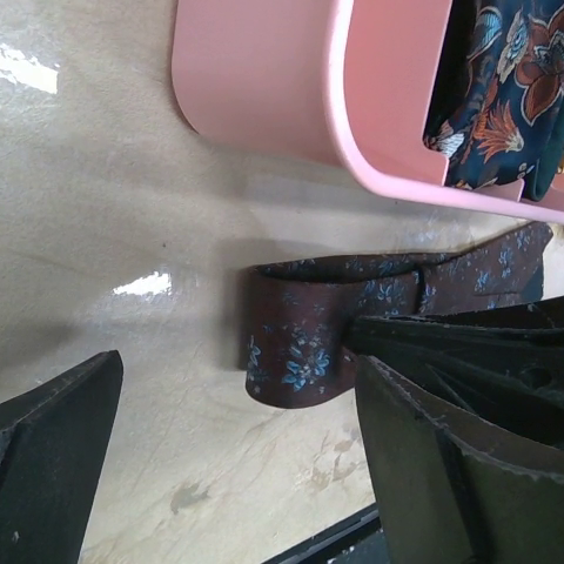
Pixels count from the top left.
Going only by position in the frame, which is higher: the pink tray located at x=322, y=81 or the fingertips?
the pink tray located at x=322, y=81
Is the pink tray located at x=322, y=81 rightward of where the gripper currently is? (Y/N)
Y
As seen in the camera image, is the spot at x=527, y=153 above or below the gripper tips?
above
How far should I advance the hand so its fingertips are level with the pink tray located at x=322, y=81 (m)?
0.010
